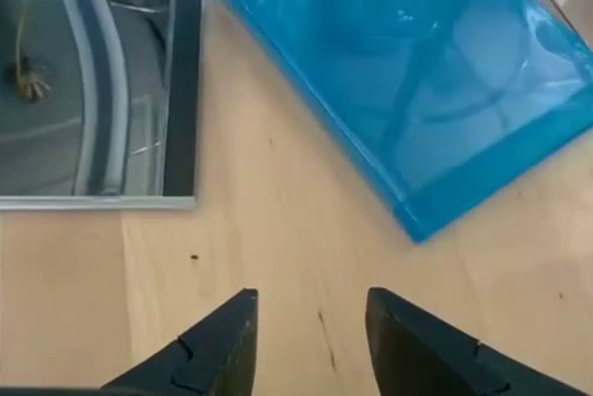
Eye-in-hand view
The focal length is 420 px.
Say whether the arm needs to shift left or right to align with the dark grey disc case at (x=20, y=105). Left.
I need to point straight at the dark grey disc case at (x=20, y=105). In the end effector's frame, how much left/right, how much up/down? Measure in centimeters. 12.5 centimeters left / 4.8 centimeters up.
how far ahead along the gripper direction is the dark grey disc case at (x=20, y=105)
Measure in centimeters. 10.4 centimeters.
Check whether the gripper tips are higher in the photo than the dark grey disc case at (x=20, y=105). No.
